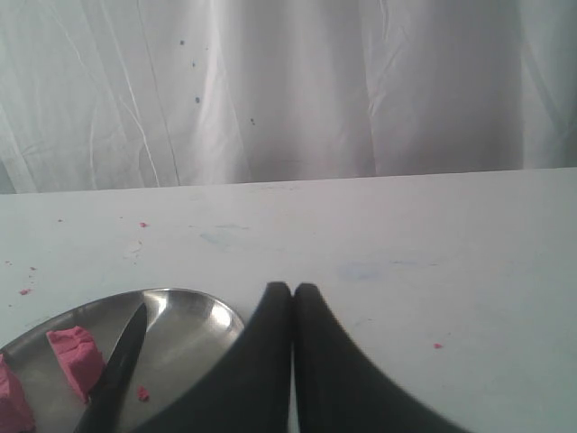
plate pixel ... x=185, y=320
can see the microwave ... No
